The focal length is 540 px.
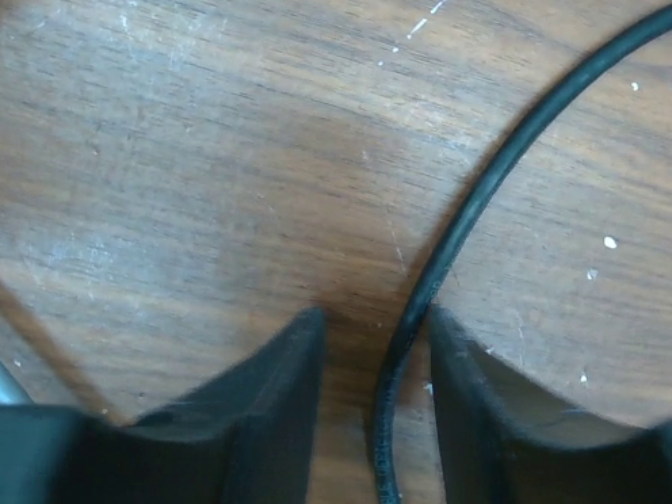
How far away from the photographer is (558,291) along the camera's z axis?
0.152 metres

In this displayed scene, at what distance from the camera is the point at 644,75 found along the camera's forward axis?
5.56 inches

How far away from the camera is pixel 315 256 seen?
150 mm

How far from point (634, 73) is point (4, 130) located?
170 millimetres

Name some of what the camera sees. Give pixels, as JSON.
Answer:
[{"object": "black cable", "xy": [503, 171]}]

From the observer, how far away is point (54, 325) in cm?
15.3

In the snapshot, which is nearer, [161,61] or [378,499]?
[161,61]

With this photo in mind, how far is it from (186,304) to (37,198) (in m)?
0.048

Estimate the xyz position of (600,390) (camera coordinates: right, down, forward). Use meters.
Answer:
(0.082, 0.043, 0.158)

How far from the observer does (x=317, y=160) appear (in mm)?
145

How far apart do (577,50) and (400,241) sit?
7.1 cm

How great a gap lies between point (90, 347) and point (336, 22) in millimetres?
112

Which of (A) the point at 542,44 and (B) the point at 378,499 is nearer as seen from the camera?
(A) the point at 542,44

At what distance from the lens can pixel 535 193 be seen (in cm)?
14.7

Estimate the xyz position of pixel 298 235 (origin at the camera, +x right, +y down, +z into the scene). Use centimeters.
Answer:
(-1.0, -0.5, 14.9)

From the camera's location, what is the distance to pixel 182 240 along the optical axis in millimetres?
149

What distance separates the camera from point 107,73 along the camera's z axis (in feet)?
0.464
